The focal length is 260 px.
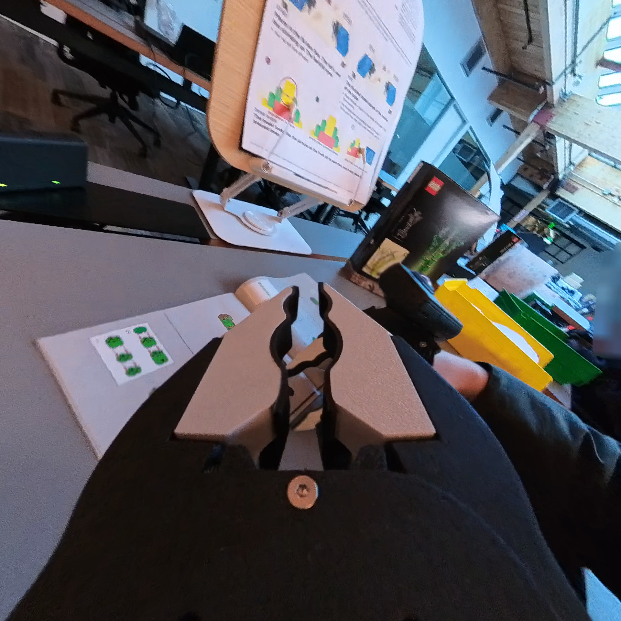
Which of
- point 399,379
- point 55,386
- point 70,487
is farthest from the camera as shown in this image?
point 55,386

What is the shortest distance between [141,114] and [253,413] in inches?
137.83

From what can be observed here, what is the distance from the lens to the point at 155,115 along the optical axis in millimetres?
2719

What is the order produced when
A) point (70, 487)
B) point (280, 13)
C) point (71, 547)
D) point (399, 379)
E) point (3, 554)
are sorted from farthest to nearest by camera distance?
point (280, 13) → point (70, 487) → point (3, 554) → point (399, 379) → point (71, 547)

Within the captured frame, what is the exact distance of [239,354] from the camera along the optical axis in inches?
3.46

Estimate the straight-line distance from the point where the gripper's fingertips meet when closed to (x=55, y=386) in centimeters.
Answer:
20.0

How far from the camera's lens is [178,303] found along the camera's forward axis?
296 millimetres

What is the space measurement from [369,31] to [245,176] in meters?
0.268

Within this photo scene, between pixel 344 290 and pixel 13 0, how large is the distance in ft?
4.787

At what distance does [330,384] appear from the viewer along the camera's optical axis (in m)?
0.077

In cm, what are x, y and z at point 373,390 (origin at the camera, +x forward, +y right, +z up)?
(7.5, 1.8, -2.3)

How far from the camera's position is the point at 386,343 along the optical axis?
9.2 cm

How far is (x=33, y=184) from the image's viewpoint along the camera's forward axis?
29.5 centimetres

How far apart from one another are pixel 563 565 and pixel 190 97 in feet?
6.117

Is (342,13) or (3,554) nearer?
(3,554)

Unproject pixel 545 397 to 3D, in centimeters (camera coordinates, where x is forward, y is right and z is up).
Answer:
(30.2, 27.3, -10.1)

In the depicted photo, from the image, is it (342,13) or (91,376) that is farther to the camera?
(342,13)

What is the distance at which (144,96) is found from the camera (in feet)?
9.632

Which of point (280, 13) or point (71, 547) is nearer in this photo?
point (71, 547)

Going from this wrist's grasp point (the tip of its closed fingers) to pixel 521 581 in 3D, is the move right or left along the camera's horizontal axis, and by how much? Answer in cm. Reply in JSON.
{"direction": "right", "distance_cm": 3.3}

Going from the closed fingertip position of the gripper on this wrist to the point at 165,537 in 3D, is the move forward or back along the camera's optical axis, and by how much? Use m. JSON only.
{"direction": "back", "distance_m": 0.108}

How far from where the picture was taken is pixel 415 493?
50 mm

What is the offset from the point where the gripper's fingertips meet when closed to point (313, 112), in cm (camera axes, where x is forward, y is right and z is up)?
(22.7, 0.6, 27.4)

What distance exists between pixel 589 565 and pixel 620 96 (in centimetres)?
798.2

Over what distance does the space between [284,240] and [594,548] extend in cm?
59.2

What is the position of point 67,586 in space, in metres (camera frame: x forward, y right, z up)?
(0.042, -0.039, -0.044)

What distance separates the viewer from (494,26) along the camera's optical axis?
4372 mm
